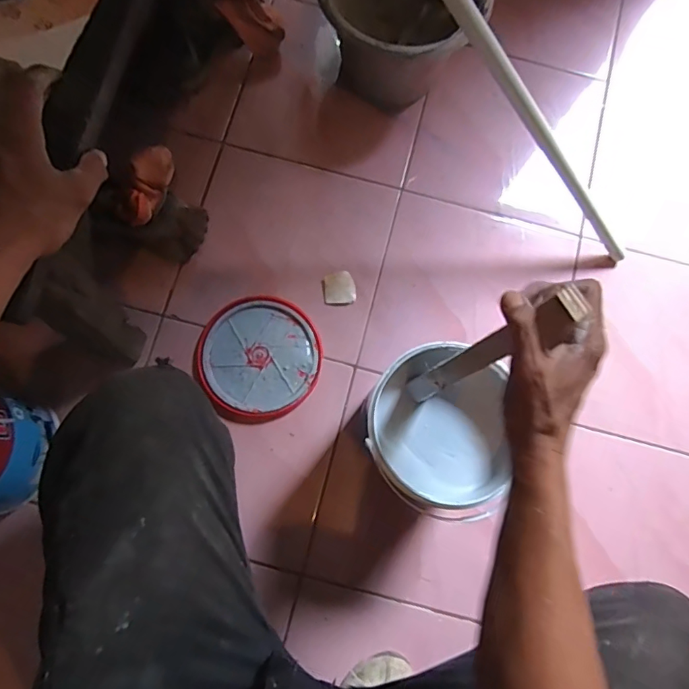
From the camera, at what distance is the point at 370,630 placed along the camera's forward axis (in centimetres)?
66.3

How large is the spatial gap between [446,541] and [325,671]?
0.765 ft

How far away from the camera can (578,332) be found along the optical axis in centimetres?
35.9

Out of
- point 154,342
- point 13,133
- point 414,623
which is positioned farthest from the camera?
point 154,342

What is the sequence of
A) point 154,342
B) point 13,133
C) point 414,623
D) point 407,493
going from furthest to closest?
point 154,342, point 414,623, point 407,493, point 13,133

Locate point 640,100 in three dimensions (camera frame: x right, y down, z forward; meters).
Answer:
(0.550, -0.453, 0.906)

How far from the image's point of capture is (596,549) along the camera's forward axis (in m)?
0.704

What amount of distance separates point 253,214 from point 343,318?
0.220 m

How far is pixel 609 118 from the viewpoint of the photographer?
2.843ft

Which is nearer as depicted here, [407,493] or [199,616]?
[199,616]

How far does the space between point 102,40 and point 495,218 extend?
0.591 meters

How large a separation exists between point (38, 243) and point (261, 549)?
19.12 inches

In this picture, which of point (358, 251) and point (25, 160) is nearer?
point (25, 160)

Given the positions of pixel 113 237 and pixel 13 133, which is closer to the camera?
pixel 13 133

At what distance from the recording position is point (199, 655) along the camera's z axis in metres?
0.394

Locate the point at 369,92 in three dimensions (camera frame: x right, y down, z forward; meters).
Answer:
(0.041, -0.420, 0.813)

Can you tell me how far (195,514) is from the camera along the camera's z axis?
425 mm

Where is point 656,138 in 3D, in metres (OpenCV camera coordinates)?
(0.554, -0.365, 0.864)

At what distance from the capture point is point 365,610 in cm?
67.1

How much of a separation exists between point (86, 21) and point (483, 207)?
591 millimetres

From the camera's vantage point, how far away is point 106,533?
1.287 feet

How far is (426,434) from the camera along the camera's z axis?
58.8cm

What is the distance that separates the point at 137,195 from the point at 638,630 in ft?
2.379
